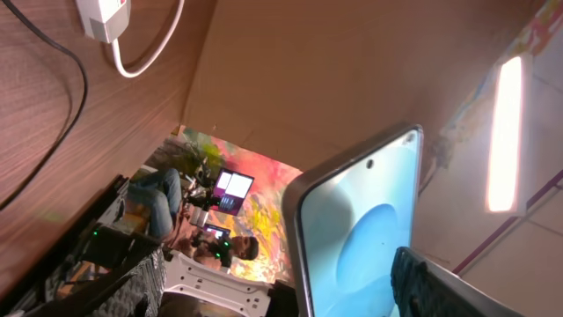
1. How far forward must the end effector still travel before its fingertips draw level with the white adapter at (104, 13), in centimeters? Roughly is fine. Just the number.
25
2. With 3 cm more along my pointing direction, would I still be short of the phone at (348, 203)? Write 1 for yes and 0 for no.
0
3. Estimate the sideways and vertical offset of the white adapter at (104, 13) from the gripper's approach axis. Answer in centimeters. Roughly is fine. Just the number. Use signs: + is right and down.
[-18, -8]
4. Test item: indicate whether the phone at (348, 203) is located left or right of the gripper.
right
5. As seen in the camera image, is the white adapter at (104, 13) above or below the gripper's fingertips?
above
